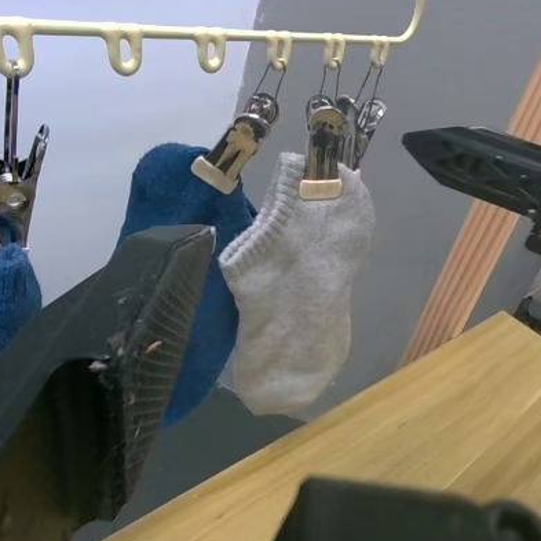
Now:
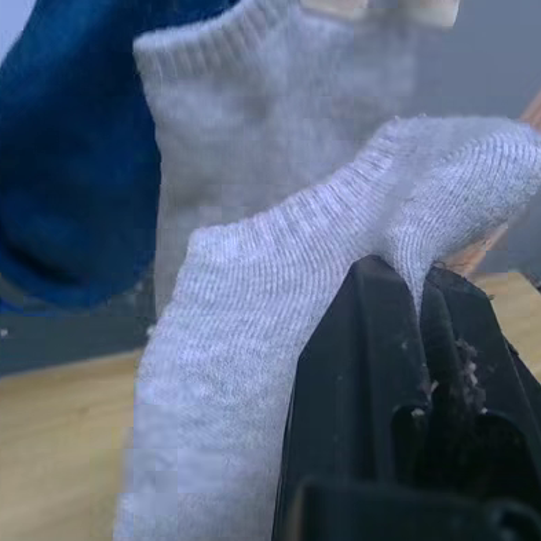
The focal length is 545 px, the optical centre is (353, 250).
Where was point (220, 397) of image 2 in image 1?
hidden
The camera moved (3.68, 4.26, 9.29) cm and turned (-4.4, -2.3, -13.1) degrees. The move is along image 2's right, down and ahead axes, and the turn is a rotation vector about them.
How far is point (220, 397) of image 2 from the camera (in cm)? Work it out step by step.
Same point in image 1: hidden, so can't triangulate
Estimated depth: about 10.2 cm
